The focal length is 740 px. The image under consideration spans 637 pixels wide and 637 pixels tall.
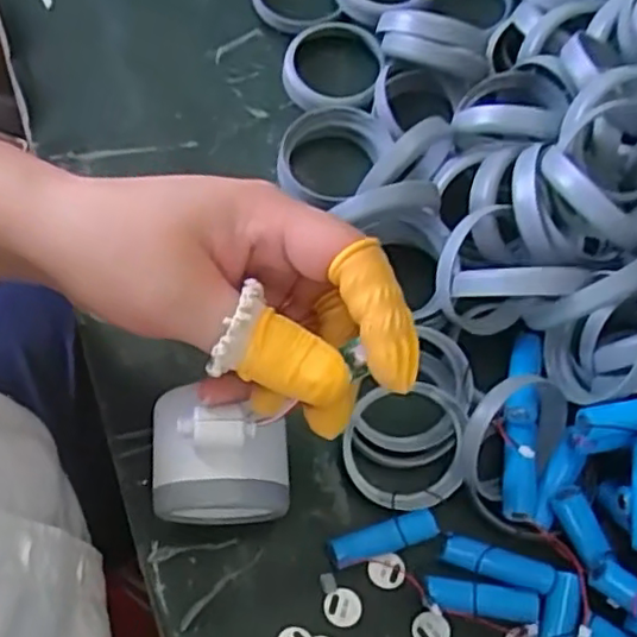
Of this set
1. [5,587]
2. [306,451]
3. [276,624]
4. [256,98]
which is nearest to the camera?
[5,587]

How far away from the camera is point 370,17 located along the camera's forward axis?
438 millimetres

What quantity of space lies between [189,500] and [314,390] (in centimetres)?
8.9

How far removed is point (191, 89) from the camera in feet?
1.389

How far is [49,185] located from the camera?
0.268m

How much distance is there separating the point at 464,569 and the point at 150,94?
30.0cm

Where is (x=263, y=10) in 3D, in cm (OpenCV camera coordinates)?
(-3.4, -17.1, 44.3)

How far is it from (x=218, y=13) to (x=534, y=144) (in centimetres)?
19.6

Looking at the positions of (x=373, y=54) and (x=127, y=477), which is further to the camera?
(x=373, y=54)

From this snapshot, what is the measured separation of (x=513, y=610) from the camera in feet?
1.083

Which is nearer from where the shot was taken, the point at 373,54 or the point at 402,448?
the point at 402,448

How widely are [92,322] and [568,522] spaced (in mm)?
238

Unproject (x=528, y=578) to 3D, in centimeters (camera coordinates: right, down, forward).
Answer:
(9.1, 11.5, 33.6)

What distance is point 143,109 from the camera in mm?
427

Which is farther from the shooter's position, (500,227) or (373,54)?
(373,54)

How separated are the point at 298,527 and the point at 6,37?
12.34 inches

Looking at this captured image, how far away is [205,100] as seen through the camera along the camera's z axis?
1.377ft

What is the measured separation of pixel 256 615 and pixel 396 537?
7.1cm

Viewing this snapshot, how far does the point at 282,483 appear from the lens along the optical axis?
30.1cm

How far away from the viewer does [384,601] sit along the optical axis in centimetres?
33.2

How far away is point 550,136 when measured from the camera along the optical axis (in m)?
0.373

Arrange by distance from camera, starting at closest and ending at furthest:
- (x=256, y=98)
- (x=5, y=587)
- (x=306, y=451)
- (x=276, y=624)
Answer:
(x=5, y=587) < (x=276, y=624) < (x=306, y=451) < (x=256, y=98)

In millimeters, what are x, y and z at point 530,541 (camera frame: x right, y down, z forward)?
(94, 101, 345)
